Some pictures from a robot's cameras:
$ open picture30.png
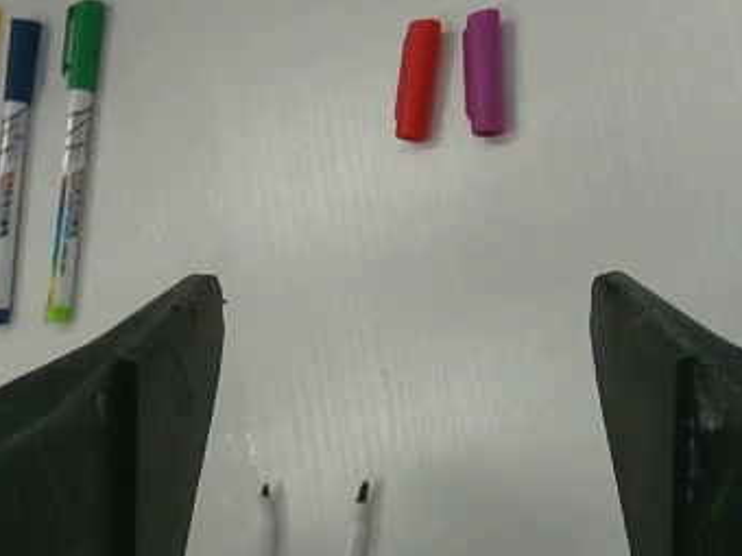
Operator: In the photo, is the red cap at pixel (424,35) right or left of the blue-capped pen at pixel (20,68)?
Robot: right
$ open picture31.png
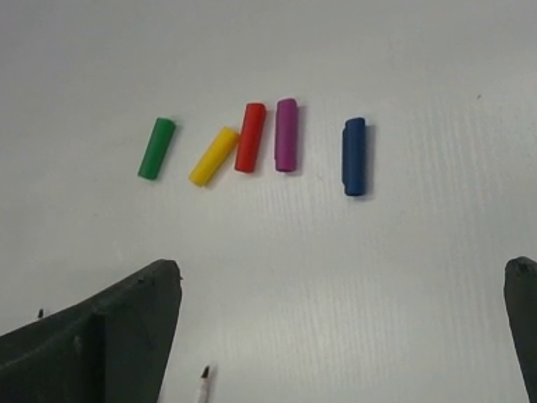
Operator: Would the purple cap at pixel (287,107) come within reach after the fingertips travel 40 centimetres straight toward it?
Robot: yes
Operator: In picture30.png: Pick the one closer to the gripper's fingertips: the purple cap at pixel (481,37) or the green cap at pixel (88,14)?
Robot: the purple cap
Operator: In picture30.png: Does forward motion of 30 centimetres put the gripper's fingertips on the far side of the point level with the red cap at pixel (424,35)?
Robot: yes
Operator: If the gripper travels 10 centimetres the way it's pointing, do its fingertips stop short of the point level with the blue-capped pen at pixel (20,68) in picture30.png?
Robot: yes
